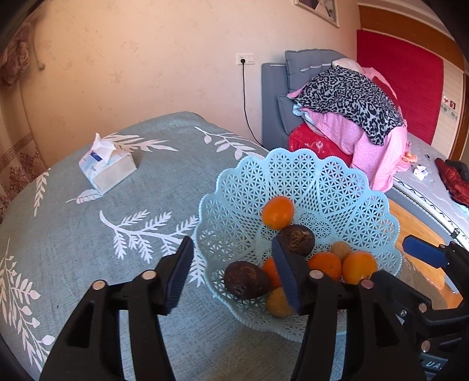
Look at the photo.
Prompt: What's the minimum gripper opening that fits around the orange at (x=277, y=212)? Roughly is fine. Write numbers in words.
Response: Four centimetres.

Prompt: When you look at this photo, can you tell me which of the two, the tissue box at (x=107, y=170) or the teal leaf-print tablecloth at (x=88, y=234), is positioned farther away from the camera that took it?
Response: The tissue box.

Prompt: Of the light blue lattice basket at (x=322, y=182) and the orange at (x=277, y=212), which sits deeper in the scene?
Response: The light blue lattice basket.

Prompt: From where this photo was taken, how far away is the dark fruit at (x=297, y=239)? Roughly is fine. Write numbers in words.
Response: Seventeen centimetres.

